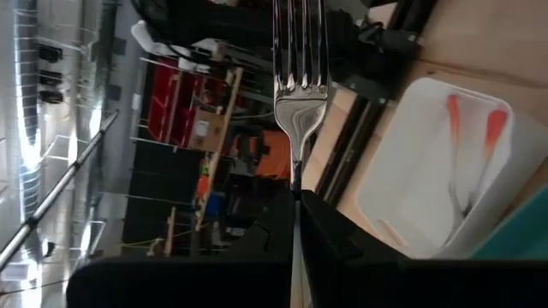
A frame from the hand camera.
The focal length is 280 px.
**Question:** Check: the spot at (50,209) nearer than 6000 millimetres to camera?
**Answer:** Yes

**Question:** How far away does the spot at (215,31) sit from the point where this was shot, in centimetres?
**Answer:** 41.2 centimetres

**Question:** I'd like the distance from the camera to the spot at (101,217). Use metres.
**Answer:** 4.529 metres

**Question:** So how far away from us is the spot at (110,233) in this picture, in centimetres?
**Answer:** 453.8 centimetres

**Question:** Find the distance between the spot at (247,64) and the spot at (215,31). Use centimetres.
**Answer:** 230.5 centimetres

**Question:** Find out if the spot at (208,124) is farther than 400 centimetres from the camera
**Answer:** No

